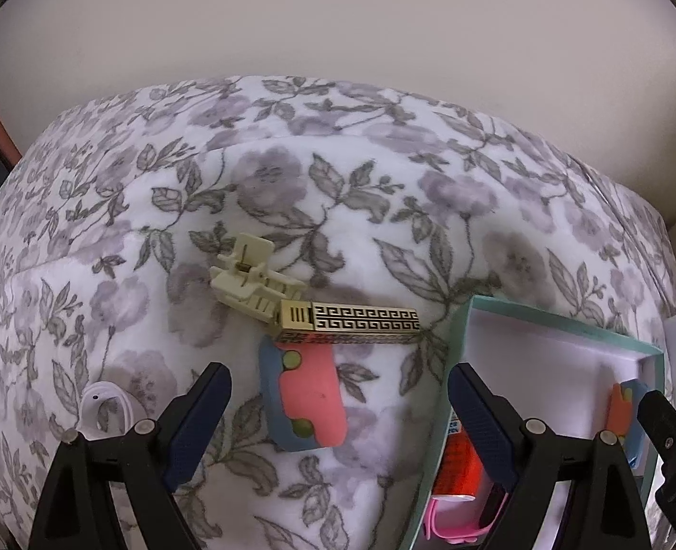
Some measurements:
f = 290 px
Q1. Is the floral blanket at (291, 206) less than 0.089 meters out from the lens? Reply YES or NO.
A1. NO.

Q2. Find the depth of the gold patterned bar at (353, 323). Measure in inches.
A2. 5.7 inches.

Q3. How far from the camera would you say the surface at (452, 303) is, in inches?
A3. 7.3 inches.

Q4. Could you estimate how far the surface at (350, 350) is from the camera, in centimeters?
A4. 17.1 centimeters.

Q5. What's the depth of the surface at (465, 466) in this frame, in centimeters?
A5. 10.7 centimeters.

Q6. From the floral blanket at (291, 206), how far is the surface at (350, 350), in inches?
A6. 4.5 inches.

